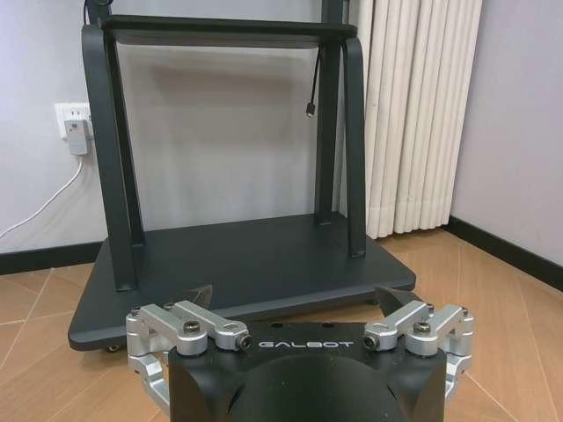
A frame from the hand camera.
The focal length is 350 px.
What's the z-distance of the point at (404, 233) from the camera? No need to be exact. ~1.17 m.
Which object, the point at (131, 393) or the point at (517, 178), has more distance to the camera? The point at (517, 178).
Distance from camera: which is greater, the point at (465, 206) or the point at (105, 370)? The point at (465, 206).
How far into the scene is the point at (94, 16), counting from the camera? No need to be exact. ~0.68 m.
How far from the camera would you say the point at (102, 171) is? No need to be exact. ~0.65 m.
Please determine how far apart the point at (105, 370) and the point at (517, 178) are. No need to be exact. ~1.09 m.
